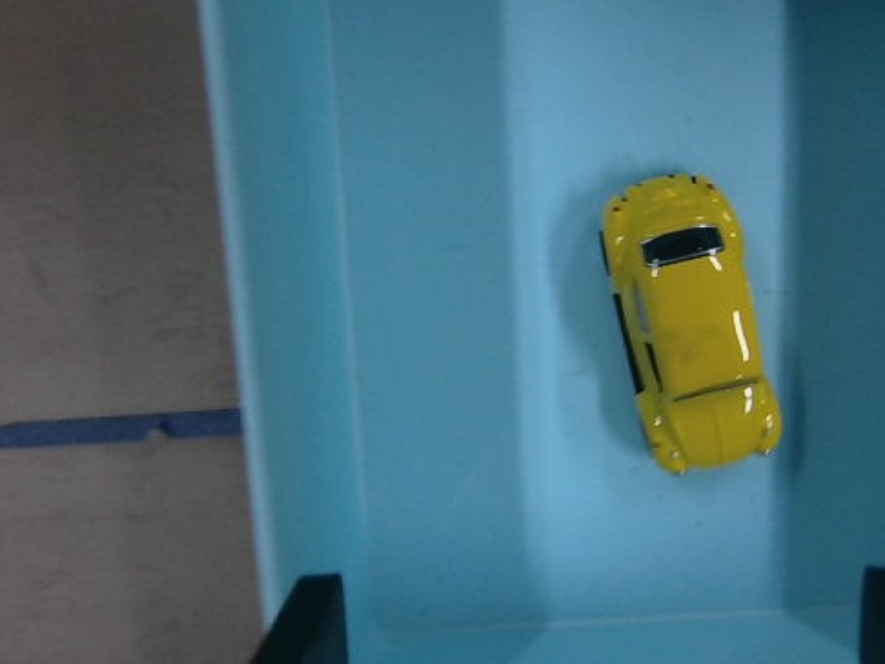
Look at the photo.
Q: Quick one: gripper-relative move to the yellow beetle car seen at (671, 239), all three components?
A: The yellow beetle car is 1.2in to the right, 2.5in up and 4.6in forward.
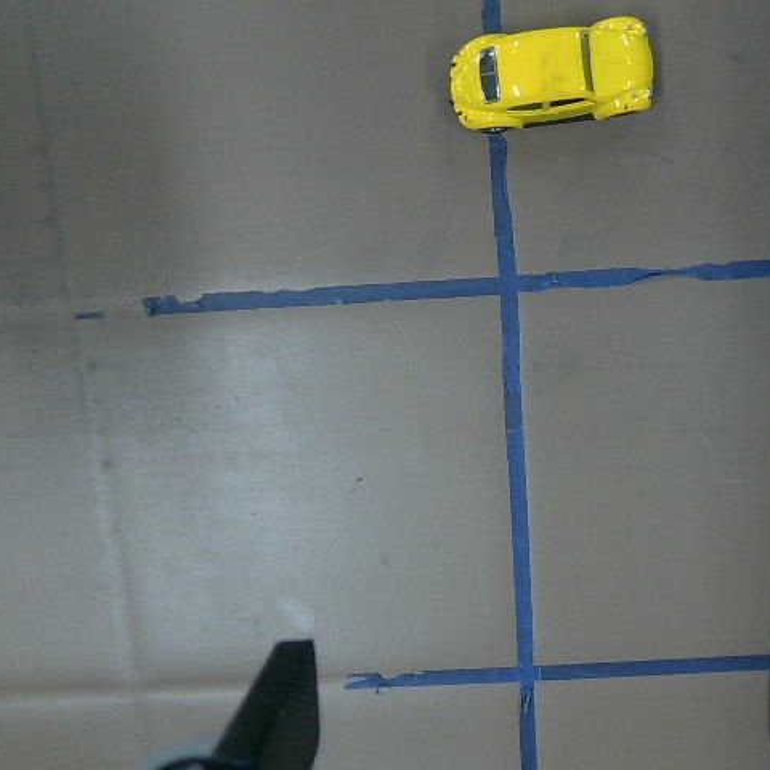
Q: Quick one: gripper-relative move to the yellow beetle car, all three components?
A: The yellow beetle car is 1.1in to the right, 7.6in up and 8.9in forward.
